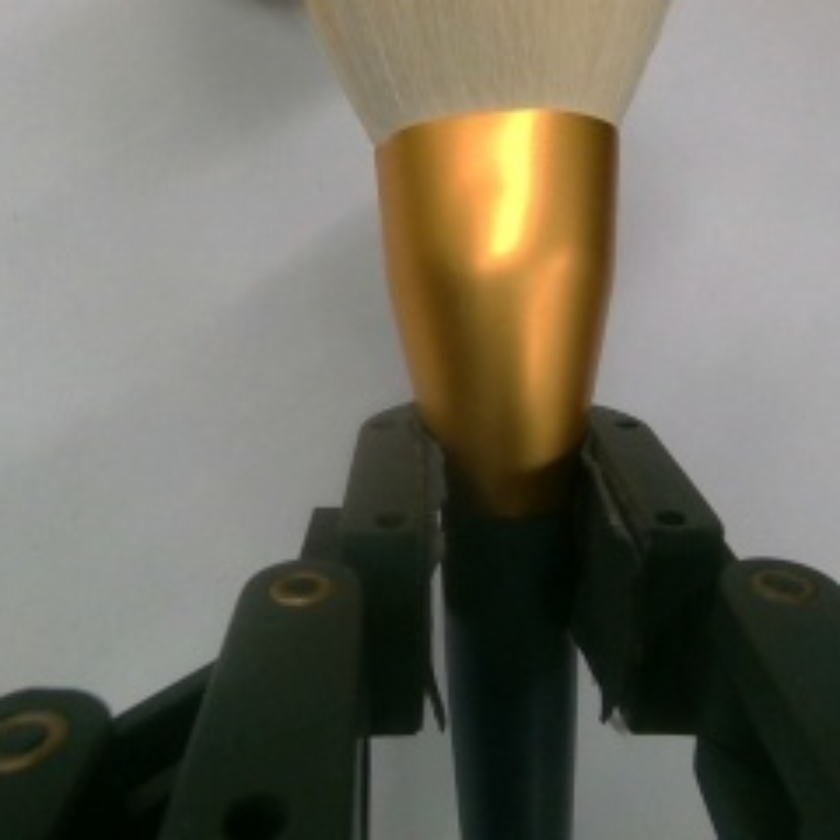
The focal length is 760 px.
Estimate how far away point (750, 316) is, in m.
0.178
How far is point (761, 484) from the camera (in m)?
0.168
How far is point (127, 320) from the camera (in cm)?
14.8
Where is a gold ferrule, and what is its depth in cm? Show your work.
Position in the image: (495, 180)
Edge pixels: (495, 113), (495, 512)
Size in the image = 512 - 113 = 399 px
True size ~ 3.8 cm
Depth = focal length * true size / size in the image = 760 * 3.8 / 399 = 7.2 cm
